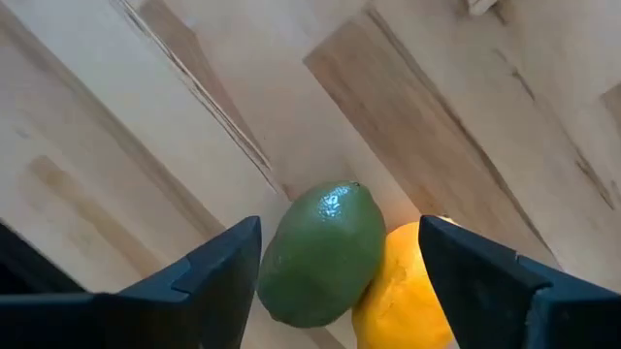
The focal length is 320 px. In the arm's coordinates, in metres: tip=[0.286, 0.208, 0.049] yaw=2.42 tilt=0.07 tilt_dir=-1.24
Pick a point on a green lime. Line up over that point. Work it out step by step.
Green lime: pixel (320, 254)
Spot straight below the gripper: (345, 197)
Error right in the picture ~ -0.009 m
Error up in the picture ~ -0.019 m
Picture right, in the arm's axes = (cos(yaw), sin(yaw)) = (cos(2.42), sin(2.42)) = (-0.751, 0.661)
Picture up, in the arm's axes = (-sin(yaw), cos(yaw)) = (-0.661, -0.751)
Move = error right * picture right + error up * picture up = -0.009 * (-0.751, 0.661) + (-0.019) * (-0.661, -0.751) = (0.019, 0.008) m
Goal = tip + move = (0.286, 0.208) + (0.019, 0.008) = (0.305, 0.216) m
Distance to move = sqrt(0.019**2 + 0.008**2) = 0.021 m
Already lined up (within 0.02 m)? 0.021 >= 0.02, so no
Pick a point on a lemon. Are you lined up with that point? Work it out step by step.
Lemon: pixel (403, 292)
Spot straight below the gripper: (345, 197)
Error right in the picture ~ 0.027 m
Error up in the picture ~ -0.039 m
Picture right, in the arm's axes = (cos(yaw), sin(yaw)) = (cos(2.42), sin(2.42)) = (-0.751, 0.661)
Picture up, in the arm's axes = (-sin(yaw), cos(yaw)) = (-0.661, -0.751)
Move = error right * picture right + error up * picture up = 0.027 * (-0.751, 0.661) + (-0.039) * (-0.661, -0.751) = (0.006, 0.047) m
Goal = tip + move = (0.286, 0.208) + (0.006, 0.047) = (0.292, 0.255) m
Distance to move = sqrt(0.006**2 + 0.047**2) = 0.047 m
Lined up (within 0.02 m)? 0.047 >= 0.02, so no
